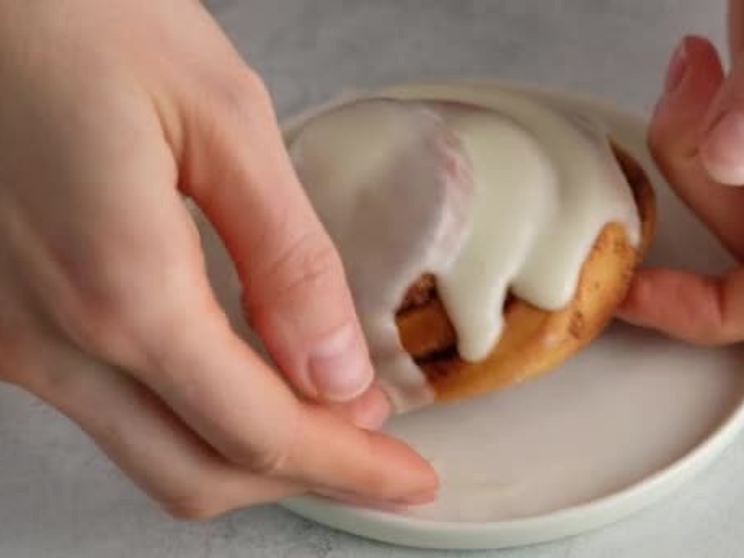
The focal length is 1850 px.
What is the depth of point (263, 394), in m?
0.39
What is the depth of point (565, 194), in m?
0.46
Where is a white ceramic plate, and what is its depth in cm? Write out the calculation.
Pixel: (576, 418)
Edges: (410, 545), (728, 261)
Apparent span = √((728 − 410)² + (545 − 261)²) = 426 px
Actual span ≈ 10.5 cm
Distance = focal length × actual span ÷ apparent span = 1850 × 10.5 ÷ 426 = 45.6 cm
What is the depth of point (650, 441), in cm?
45.3
